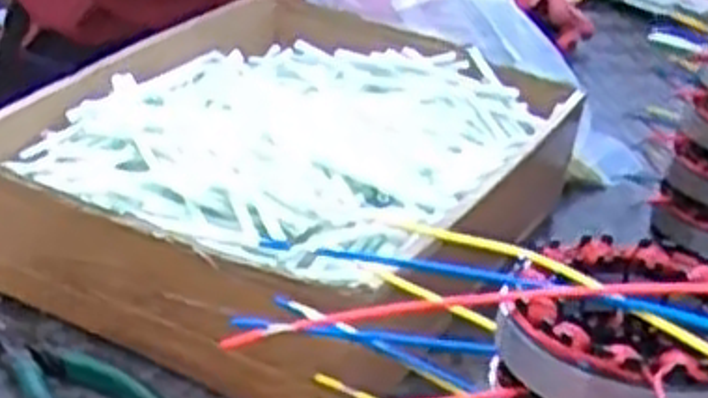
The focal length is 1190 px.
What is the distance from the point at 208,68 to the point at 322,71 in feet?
0.25

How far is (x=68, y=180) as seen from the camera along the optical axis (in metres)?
0.59

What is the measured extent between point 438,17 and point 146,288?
32.3cm

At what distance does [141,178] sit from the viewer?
596 mm

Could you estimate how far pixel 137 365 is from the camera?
1.937 feet

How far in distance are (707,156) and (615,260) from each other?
1.124 feet

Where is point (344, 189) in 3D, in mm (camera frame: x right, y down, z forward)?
(-5, -5, 615)

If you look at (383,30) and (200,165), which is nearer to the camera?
(200,165)

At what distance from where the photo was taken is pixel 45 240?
22.80 inches

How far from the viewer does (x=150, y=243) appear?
551 mm

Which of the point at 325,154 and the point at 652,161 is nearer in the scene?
the point at 325,154

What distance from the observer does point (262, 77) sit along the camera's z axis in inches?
28.96

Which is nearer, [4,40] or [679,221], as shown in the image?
[679,221]

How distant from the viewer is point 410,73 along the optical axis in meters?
0.77

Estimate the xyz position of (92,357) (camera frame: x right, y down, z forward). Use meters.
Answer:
(-0.130, 0.079, 0.581)

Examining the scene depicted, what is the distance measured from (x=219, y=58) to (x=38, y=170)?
181 millimetres

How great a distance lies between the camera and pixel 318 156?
62.3 centimetres

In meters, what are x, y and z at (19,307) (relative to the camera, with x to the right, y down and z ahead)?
(-0.178, 0.058, 0.621)

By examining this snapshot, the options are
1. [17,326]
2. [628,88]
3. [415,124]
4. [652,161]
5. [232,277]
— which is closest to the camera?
[232,277]

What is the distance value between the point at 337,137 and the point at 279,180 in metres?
0.07

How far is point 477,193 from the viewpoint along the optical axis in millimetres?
616

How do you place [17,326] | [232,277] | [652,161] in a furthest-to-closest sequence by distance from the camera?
[652,161], [17,326], [232,277]

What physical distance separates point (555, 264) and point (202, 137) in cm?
24.1
